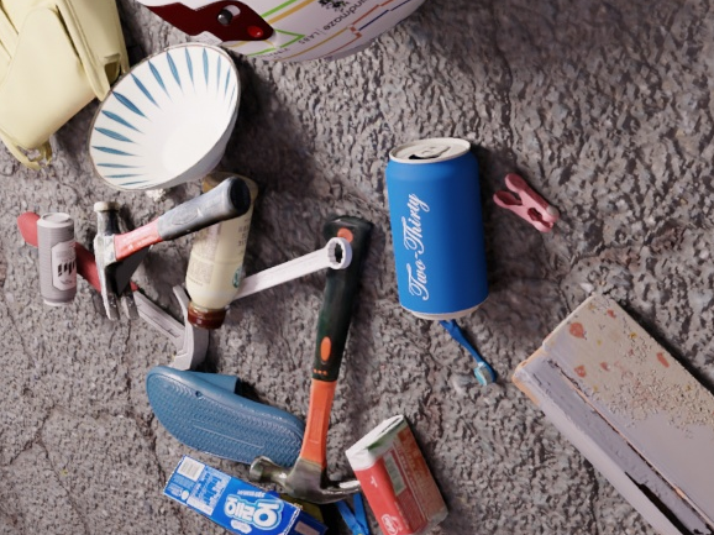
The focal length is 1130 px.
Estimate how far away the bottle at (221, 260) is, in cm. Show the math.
Endpoints: (233, 175), (205, 328)
True size ≈ 16.2 cm
Size in the image = √((233 − 205)² + (328 − 175)²) = 156 px
Depth = focal length × true size / size in the image = 1130 × 16.2 / 156 = 117.3 cm
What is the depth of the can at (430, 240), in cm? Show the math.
Endpoints: (431, 138), (446, 319)
True size ≈ 15.9 cm
Size in the image = √((446 − 431)² + (319 − 138)²) = 182 px
Depth = focal length × true size / size in the image = 1130 × 15.9 / 182 = 98.7 cm
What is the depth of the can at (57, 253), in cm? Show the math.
Endpoints: (54, 212), (61, 306)
True size ≈ 11.3 cm
Size in the image = √((61 − 54)² + (306 − 212)²) = 94 px
Depth = focal length × true size / size in the image = 1130 × 11.3 / 94 = 135.8 cm
